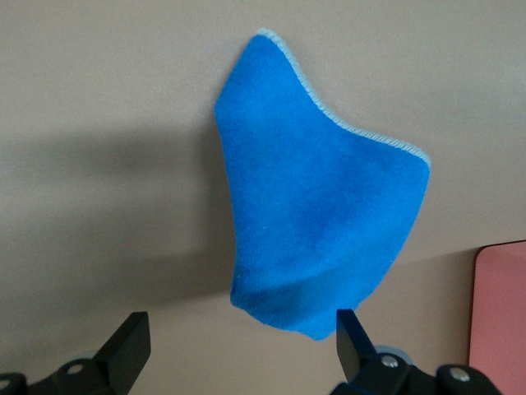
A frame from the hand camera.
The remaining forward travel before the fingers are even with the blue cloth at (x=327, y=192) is 3.2 centimetres.
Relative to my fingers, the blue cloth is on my right.
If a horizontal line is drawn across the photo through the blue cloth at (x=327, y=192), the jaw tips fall below it.
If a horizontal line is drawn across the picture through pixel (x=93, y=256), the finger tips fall below it.
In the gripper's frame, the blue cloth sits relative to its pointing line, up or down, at 6.0 centimetres up.
